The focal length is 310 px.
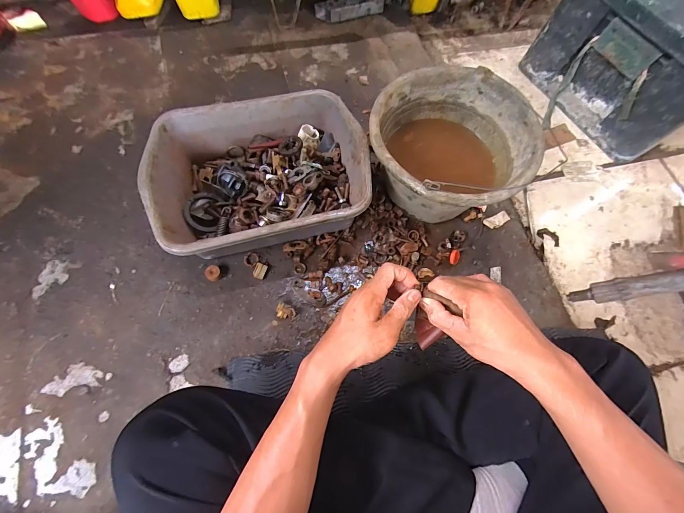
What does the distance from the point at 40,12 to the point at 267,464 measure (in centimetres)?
106.4

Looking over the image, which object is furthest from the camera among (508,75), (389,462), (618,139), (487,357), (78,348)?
(508,75)

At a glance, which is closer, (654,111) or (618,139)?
(654,111)

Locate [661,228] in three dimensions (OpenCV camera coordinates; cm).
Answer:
(66.6, -5.8, 64.0)

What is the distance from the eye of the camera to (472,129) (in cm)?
55.3

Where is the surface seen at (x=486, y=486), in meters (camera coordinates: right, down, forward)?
(0.171, 0.274, 0.364)

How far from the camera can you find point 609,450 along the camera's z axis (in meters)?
0.243

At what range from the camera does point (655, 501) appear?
0.225m

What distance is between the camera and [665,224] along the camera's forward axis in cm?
64.2

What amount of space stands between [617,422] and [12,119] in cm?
101.0

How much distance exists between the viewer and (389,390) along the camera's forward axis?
46.8cm

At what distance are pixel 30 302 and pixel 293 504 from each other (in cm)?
53.8

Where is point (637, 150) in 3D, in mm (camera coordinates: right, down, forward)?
(632, -227, 655)

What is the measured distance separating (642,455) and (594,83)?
0.762 m

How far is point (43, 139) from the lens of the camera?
57.4 cm

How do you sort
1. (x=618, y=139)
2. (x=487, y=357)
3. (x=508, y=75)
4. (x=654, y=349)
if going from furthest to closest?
1. (x=508, y=75)
2. (x=618, y=139)
3. (x=654, y=349)
4. (x=487, y=357)

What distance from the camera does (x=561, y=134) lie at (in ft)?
2.374

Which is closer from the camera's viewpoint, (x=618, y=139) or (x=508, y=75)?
(x=618, y=139)

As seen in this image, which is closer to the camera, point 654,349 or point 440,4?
point 654,349

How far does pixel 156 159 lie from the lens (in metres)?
0.480

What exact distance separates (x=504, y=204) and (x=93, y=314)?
76.2 centimetres

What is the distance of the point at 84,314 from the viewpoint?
19.46 inches

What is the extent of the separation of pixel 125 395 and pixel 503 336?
1.717ft
